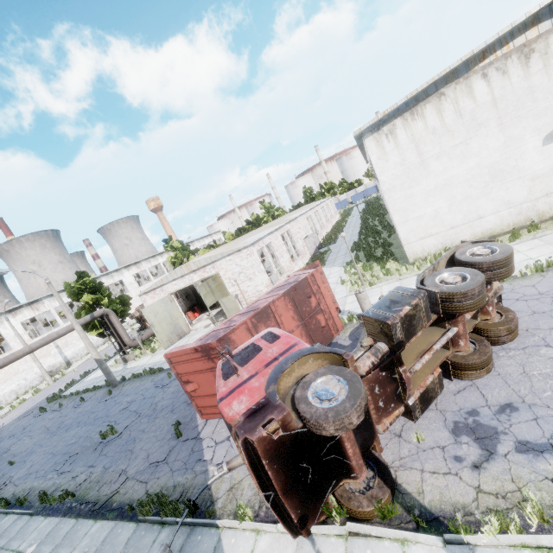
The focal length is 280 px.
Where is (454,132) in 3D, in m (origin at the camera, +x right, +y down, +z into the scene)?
(8.80, -7.10, 13.64)

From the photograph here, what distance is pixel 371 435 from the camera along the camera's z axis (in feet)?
20.0

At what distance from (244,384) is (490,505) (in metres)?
4.72

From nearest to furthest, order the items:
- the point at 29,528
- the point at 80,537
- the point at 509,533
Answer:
the point at 509,533, the point at 80,537, the point at 29,528

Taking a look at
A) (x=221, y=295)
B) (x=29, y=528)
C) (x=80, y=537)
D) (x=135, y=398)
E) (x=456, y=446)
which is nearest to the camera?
(x=456, y=446)

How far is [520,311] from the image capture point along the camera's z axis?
8.66 meters

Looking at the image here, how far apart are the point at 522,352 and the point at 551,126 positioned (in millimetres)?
11869

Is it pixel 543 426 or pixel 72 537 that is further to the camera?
pixel 72 537

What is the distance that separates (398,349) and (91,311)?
90.9 feet

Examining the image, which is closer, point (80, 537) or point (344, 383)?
point (344, 383)

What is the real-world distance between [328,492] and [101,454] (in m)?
11.3

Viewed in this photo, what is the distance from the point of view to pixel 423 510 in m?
5.03

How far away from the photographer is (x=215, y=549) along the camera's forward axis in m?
6.05

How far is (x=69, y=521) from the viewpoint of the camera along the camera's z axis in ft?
29.4

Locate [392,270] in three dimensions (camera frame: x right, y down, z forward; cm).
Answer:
(715, -40, 1700)

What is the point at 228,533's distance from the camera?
624 centimetres

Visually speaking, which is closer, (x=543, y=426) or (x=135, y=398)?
(x=543, y=426)

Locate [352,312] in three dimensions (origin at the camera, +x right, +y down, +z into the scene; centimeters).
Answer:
(383, 182, 1402)

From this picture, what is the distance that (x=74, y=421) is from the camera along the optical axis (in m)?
17.3

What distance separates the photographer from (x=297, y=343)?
6.44 meters

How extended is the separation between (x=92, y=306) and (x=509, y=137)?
31.7m

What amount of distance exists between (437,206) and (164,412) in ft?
57.0

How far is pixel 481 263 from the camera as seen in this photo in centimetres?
702
